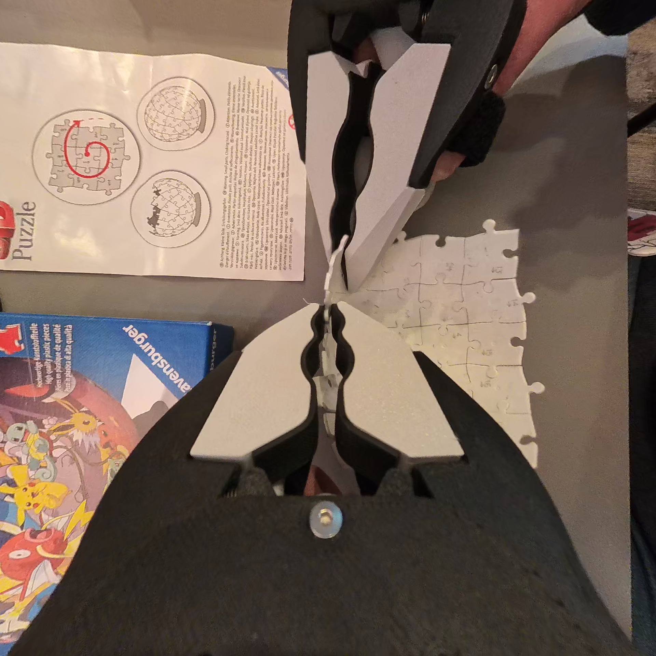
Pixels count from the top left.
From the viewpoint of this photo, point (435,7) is 0.086 m away.
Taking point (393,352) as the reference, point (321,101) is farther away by 0.027 m.
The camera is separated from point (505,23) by 0.077 m.
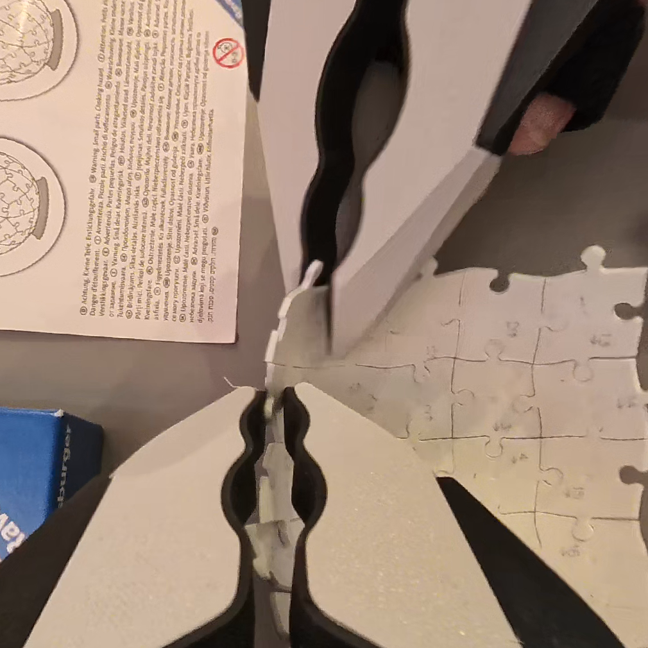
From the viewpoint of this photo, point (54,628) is 0.058 m away.
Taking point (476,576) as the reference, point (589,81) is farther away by 0.071 m.
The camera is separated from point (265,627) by 0.158 m.
